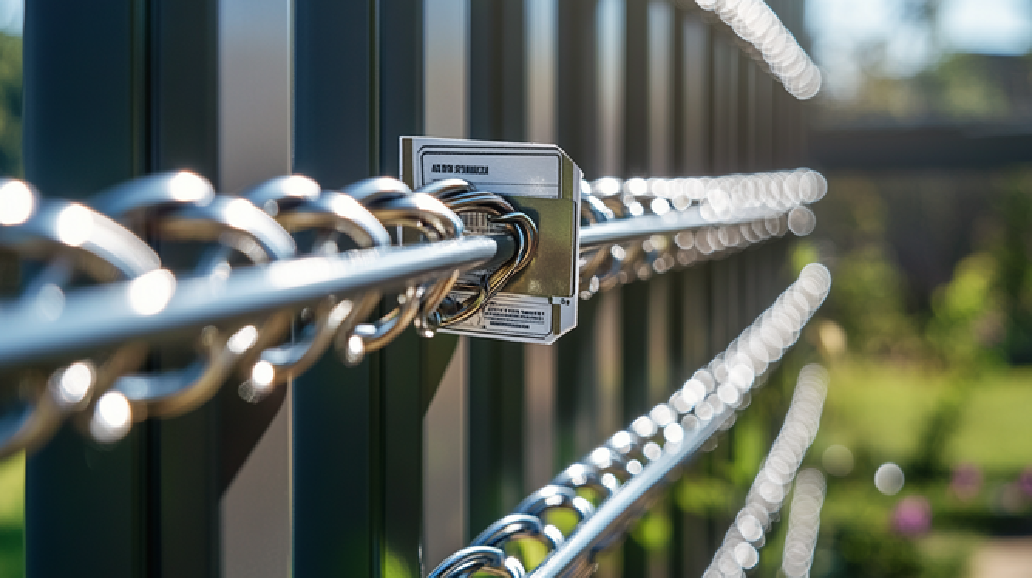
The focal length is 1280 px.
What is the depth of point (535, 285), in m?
0.391
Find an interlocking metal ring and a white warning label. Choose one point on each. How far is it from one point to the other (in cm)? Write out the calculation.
Interlocking metal ring: at (201, 224), depth ≈ 24.6 cm
White warning label: at (512, 319), depth ≈ 40.6 cm
Difference across the image ≈ 6.3 cm
Depth difference = 40.6 − 24.6 = 16.0 cm
Distance = √(difference across the image² + depth difference²) = √(6.3² + 16.0²) = 17.2 cm
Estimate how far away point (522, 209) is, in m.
0.384
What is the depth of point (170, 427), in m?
0.350
